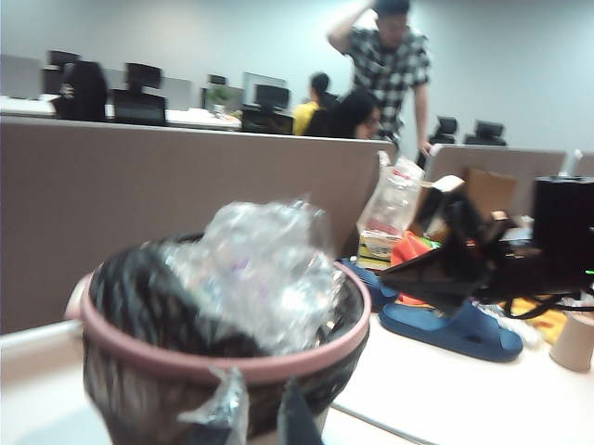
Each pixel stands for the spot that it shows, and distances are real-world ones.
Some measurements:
Input: Checking: how far is the spot at (3, 45) from the spot at (228, 69)? A rough figure will do. Answer in a sentence.
Output: Between the spot at (3, 45) and the spot at (228, 69), the distance is 2.0 meters.
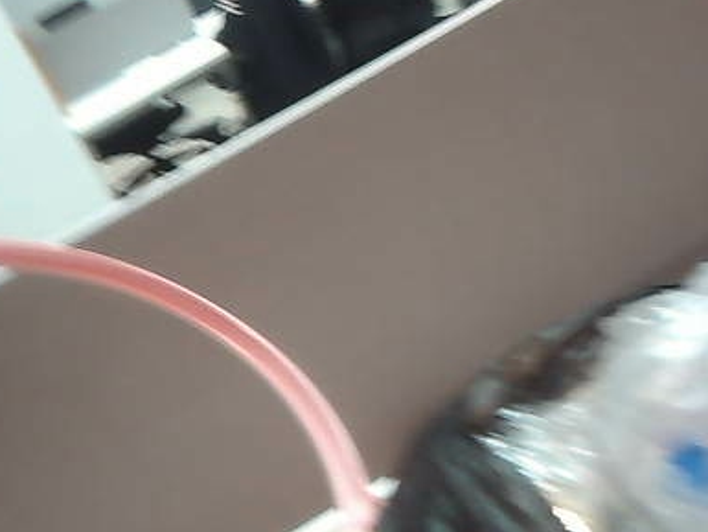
Input: Checking: how far is the spot at (83, 21) from the spot at (21, 483)? A rough figure will do. Answer in a sentence.
Output: Between the spot at (83, 21) and the spot at (21, 483), the distance is 4.0 meters.
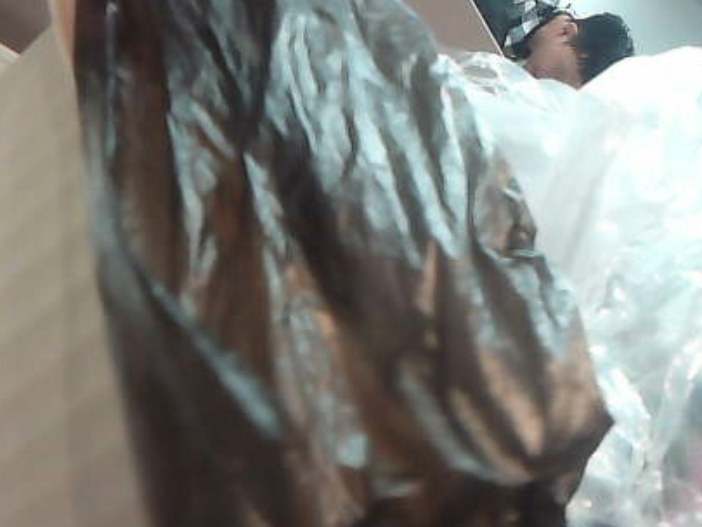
Input: Checking: how far is the spot at (11, 21) from the spot at (682, 30)? A rough figure will do. Answer in a sentence.
Output: Between the spot at (11, 21) and the spot at (682, 30), the distance is 5.1 meters.
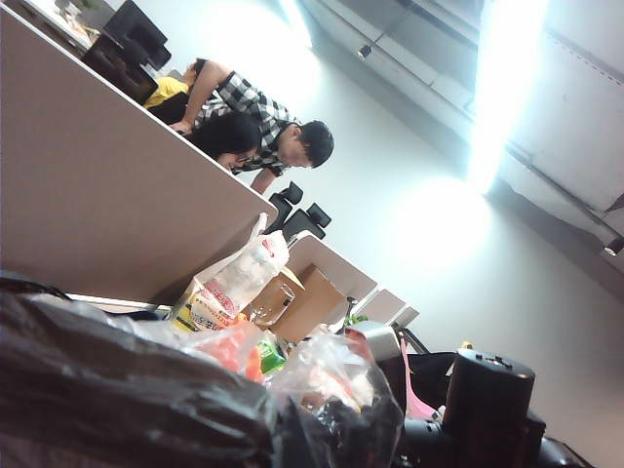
Input: Checking: how far is the spot at (606, 97) from the spot at (443, 307)? A rough figure will do. Answer in a sentence.
Output: Between the spot at (606, 97) and the spot at (443, 307), the distance is 2.4 meters.
